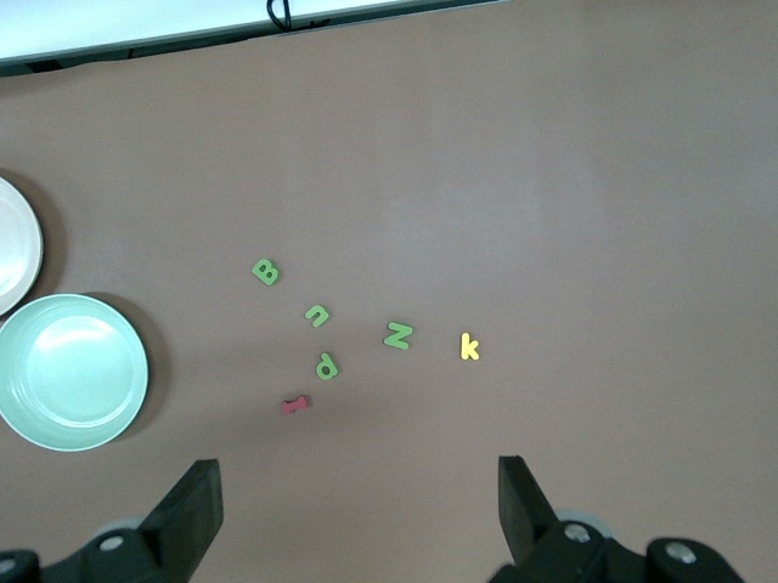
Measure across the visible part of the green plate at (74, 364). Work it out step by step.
True size: about 19.7 cm
Opposite edges: (74, 294), (74, 451)
Apparent size = 451 - 294 = 157 px
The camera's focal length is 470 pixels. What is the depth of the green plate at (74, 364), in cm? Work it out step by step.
Depth = focal length * true size / apparent size = 470 * 19.7 / 157 = 59.0 cm
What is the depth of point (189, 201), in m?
0.599
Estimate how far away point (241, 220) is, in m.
0.600
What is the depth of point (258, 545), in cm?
61.6
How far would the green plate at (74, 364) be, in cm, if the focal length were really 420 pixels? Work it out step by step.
Depth = focal length * true size / apparent size = 420 * 19.7 / 157 = 52.7 cm
